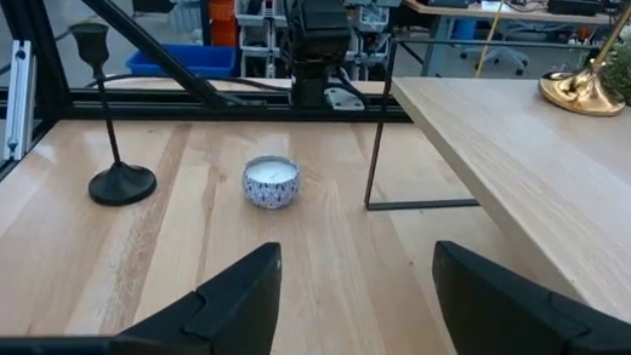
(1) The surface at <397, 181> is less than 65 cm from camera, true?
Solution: Yes.
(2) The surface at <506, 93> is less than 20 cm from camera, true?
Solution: No.
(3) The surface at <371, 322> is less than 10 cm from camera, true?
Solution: No.
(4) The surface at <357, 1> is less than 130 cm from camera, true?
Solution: No.
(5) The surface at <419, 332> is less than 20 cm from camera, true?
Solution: No.
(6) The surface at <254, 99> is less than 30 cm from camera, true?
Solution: No.
